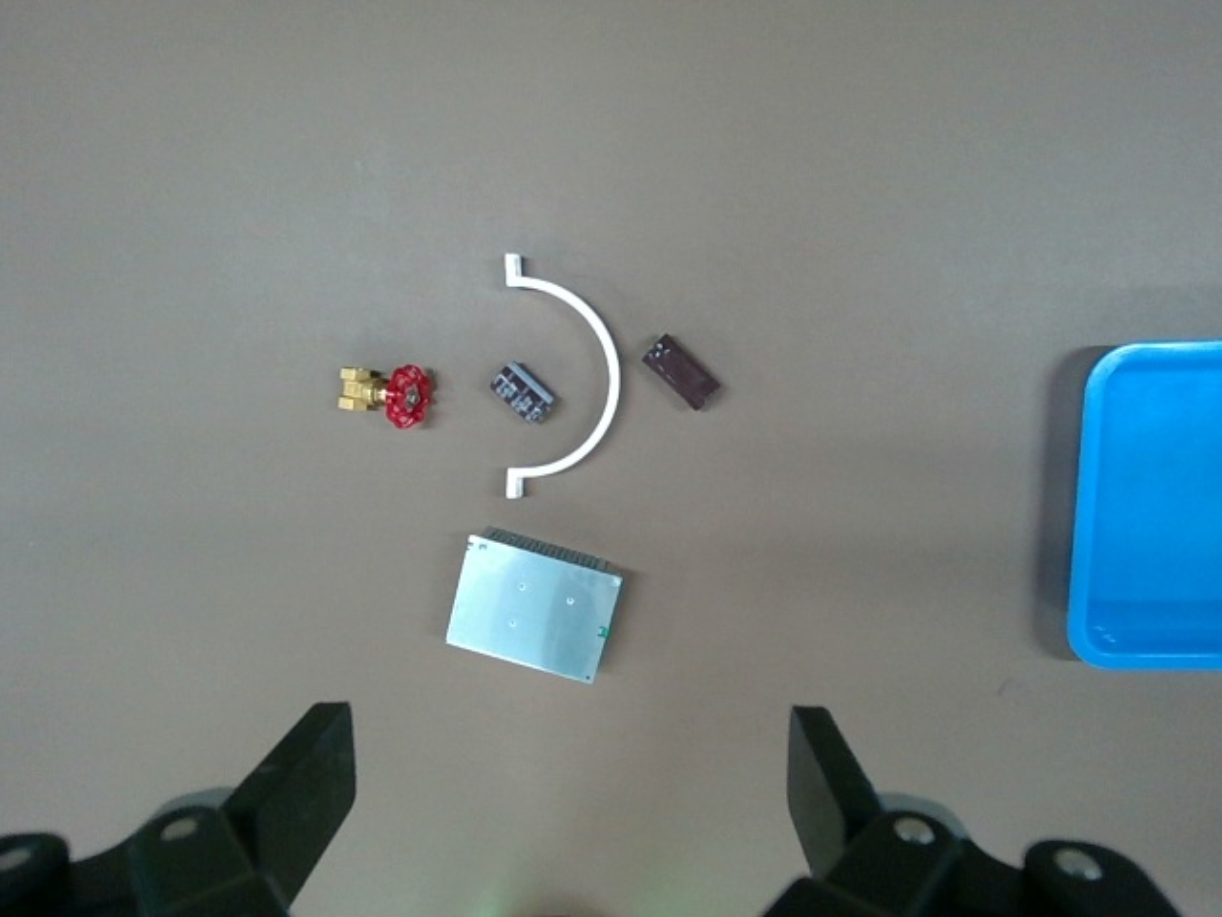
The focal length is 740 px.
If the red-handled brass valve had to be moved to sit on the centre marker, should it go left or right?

right

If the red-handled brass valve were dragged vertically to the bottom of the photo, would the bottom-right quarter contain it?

no

